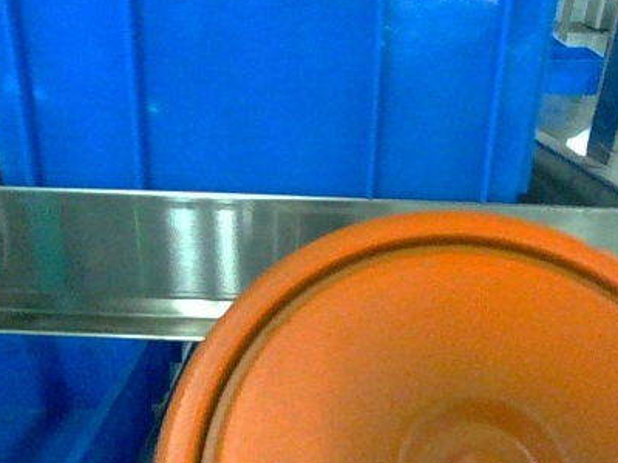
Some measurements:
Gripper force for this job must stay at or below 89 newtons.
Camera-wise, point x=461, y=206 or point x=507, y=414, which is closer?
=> Point x=507, y=414.
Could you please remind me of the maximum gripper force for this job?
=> The maximum gripper force is 89 newtons.
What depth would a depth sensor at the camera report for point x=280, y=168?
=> Approximately 37.7 centimetres.
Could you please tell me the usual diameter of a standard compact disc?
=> 12 centimetres
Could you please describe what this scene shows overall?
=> A large, round orange object fills the lower right foreground, close to the camera. Behind it, a shiny metal beam or shelf edge runs across the view, with a large blue plastic container above it. More blue plastic is visible at the lower left and in the upper right background.
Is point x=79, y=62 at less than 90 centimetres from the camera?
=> Yes.
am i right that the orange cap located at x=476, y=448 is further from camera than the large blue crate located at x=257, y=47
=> No.
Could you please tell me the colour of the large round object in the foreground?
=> Orange
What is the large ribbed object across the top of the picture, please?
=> A blue plastic container
